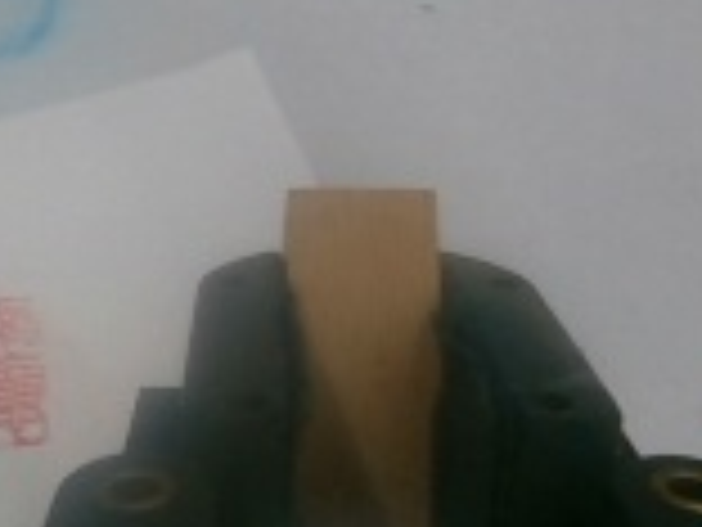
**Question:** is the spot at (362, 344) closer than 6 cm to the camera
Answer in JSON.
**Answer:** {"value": false}

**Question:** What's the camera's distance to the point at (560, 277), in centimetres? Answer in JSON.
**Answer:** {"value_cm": 22.6}

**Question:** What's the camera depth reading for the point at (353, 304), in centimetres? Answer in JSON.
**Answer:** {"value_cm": 10.4}

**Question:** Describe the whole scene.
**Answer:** A tan, wood-like block sits between two dark gripper fingers at the bottom of the view. Behind it is a pale surface with a white sheet that looks like paper, which has red markings at the left edge. Part of a blue mark shows in the top left corner.

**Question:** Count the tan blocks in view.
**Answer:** One.

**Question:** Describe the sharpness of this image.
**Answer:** Blurry and low in detail.

